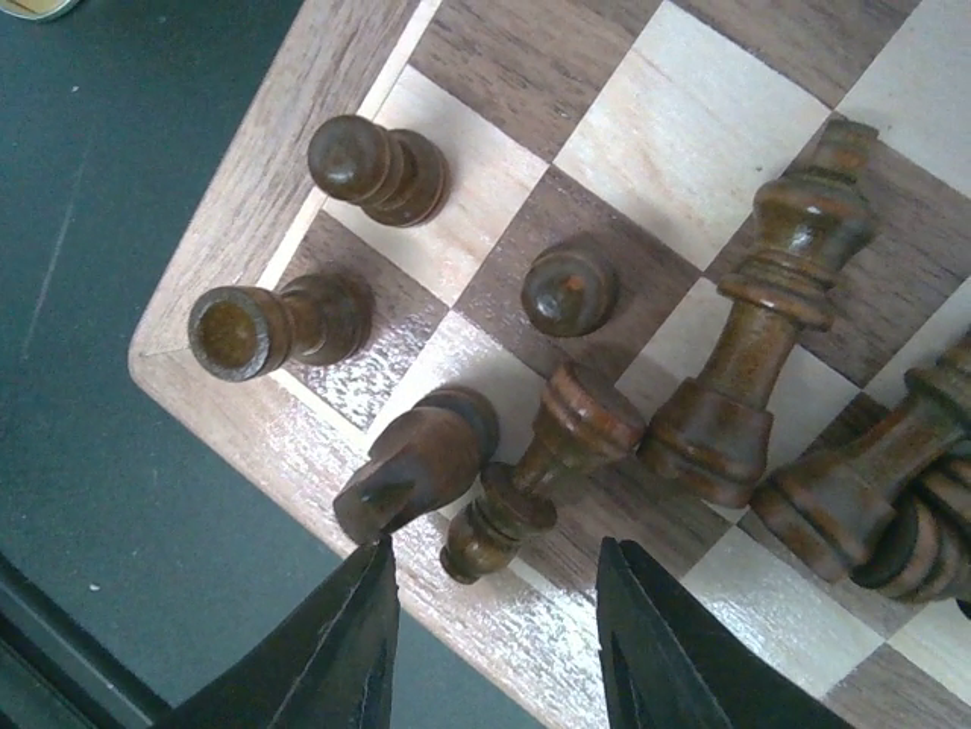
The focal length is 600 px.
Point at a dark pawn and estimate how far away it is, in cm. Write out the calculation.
Location: (372, 167)
Edge pixels: (364, 211), (391, 130)
Size in the image = sqrt((391 - 364)**2 + (211 - 130)**2) = 85 px
True size ~ 1.2 cm
Depth = focal length * true size / size in the image = 600 * 1.2 / 85 = 8.5 cm
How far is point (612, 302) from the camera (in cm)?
8.9
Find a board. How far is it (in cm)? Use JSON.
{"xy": [625, 125], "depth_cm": 9.5}
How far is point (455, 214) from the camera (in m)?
0.103
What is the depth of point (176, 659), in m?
0.165
